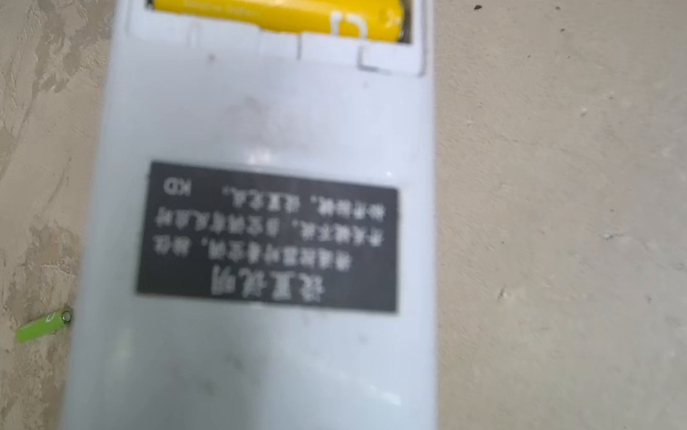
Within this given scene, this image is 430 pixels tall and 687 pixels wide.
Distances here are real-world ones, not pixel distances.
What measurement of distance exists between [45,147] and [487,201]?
0.277 metres

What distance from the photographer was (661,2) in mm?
188

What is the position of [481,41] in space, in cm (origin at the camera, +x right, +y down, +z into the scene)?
(5.9, -7.4, 19.9)

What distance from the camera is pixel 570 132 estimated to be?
0.192 meters

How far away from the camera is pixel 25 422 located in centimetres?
24.7

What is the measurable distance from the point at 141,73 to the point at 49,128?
0.269 meters

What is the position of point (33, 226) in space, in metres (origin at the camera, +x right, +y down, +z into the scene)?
(-0.217, 0.010, 0.251)

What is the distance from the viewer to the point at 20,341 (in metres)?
0.242

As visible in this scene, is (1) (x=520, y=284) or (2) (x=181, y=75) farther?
(1) (x=520, y=284)

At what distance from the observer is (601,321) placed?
19.0cm

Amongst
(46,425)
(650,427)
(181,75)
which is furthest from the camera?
(46,425)

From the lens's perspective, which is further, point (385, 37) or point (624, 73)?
point (624, 73)

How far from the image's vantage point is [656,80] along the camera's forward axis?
0.188 m

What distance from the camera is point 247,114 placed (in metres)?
0.059

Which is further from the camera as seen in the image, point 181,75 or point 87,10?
point 87,10

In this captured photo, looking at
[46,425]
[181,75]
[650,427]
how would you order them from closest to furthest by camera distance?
[181,75] < [650,427] < [46,425]

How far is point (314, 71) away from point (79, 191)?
24.8 centimetres

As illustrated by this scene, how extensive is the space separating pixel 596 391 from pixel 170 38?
19.6 cm

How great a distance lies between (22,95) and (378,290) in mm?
326

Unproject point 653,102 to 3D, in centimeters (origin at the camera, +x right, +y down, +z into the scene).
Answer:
(11.4, -4.2, 18.8)

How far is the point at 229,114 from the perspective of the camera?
58 mm

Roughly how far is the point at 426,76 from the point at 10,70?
341 mm

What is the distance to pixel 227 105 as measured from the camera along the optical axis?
5.8 cm
